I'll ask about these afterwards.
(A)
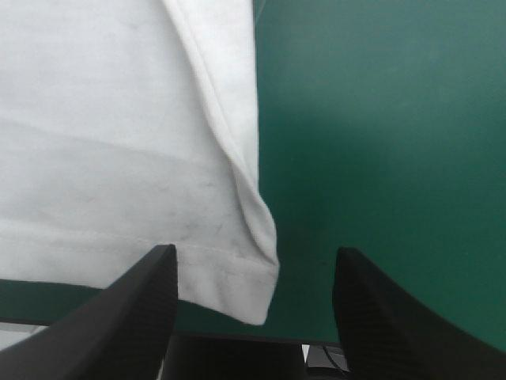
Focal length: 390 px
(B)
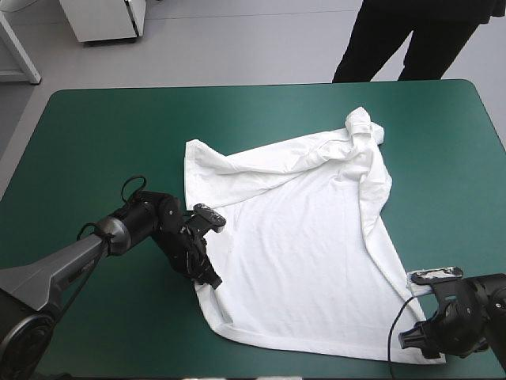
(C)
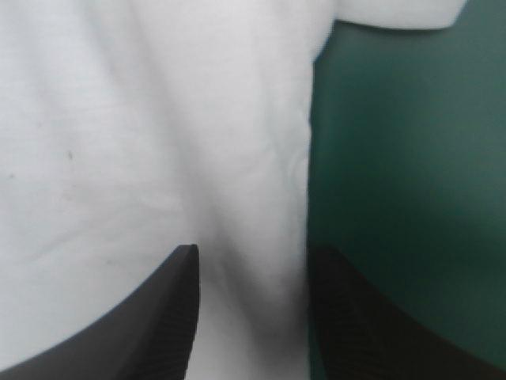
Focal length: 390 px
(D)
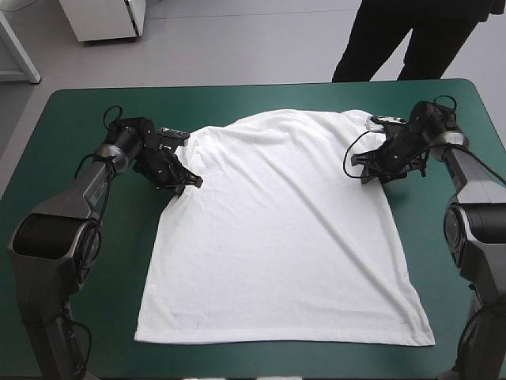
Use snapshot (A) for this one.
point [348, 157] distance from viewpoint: 13.0 centimetres
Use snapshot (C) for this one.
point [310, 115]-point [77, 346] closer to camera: Point [77, 346]
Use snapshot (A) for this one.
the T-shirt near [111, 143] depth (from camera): 12.3 centimetres
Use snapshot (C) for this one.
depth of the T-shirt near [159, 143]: 12.9 centimetres
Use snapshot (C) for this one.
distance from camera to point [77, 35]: 12.8 centimetres
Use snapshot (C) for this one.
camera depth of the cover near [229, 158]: 11.6 centimetres
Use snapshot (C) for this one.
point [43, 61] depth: 13.3 centimetres
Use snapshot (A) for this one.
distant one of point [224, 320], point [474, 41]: Point [224, 320]
